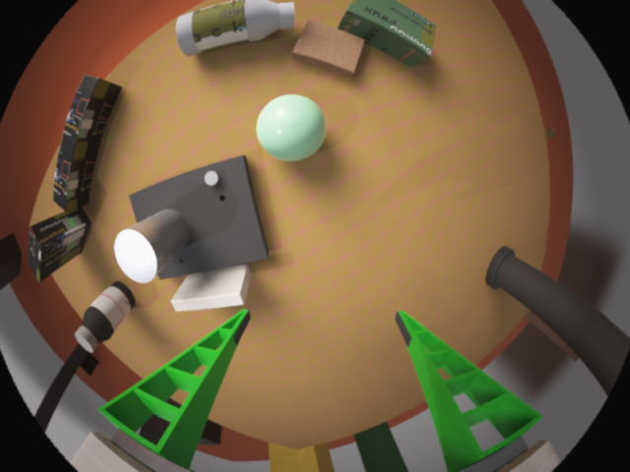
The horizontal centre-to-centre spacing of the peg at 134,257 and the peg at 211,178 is 7cm.
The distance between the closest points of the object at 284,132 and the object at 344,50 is 5cm.
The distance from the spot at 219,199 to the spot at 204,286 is 9cm.
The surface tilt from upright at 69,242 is 0 degrees.
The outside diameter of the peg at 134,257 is 4cm.
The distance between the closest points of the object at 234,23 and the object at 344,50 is 1cm.
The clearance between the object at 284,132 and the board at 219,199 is 2cm.
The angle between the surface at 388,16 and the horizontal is 0 degrees.
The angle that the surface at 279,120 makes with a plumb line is 68 degrees.
